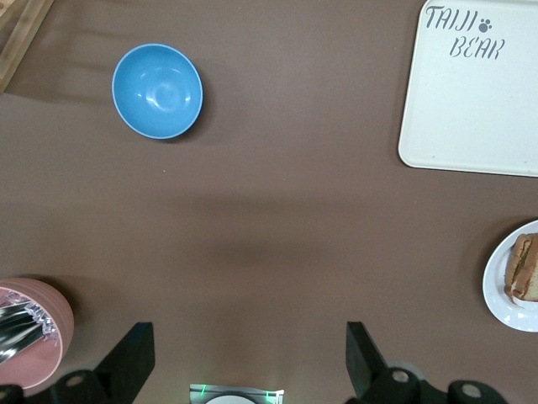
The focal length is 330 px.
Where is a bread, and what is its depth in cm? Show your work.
Location: (522, 271)
Edges: (521, 235), (521, 300)
Span in pixels = 300 − 235 = 65 px
Physical span ≈ 11.1 cm
Distance = focal length × physical span ÷ span in pixels = 330 × 11.1 ÷ 65 = 56.4 cm
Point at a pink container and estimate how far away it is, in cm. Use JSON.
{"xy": [34, 365], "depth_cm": 58.2}
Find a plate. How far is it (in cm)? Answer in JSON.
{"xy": [522, 319], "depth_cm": 60.7}
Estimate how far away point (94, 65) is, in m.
0.525
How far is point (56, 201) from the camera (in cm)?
57.9
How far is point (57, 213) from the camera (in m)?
0.584
